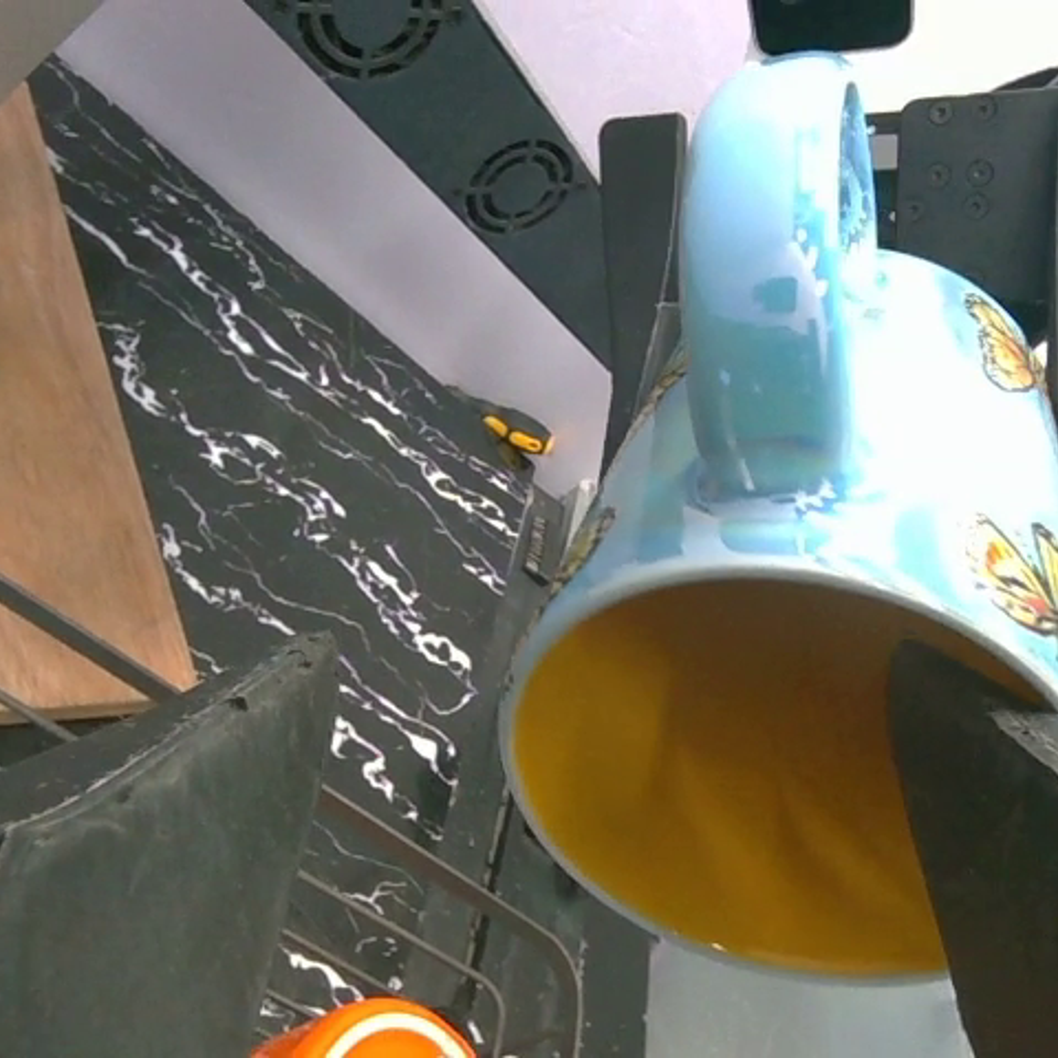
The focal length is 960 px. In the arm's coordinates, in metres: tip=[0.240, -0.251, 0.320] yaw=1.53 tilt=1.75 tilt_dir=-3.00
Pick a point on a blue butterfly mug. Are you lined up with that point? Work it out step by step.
Blue butterfly mug: at (823, 523)
Spot straight below the gripper: (606, 651)
Gap right in the picture ≈ -0.009 m (measured in the arm's xy plane; from this camera angle, the point appears right of the landing spot)
Gap up in the picture ≈ -0.019 m (measured in the arm's xy plane; from this camera angle, the point appears above the landing spot)
Picture right, in the arm's axes = (cos(yaw), sin(yaw)) = (cos(1.53), sin(1.53)) = (0.041, 0.999)
Picture up, in the arm's axes = (-sin(yaw), cos(yaw)) = (-0.999, 0.041)
Move = gap right × picture right + gap up × picture up = -0.009 × (0.041, 0.999) + (-0.019) × (-0.999, 0.041) = (0.019, -0.010) m
New position = tip + move = (0.240, -0.251) + (0.019, -0.010) = (0.259, -0.261) m
Length of the move = √(0.019² + (-0.010)²) = 0.021 m
Lined up (within 0.02 m)? 0.021 ≥ 0.02, so no
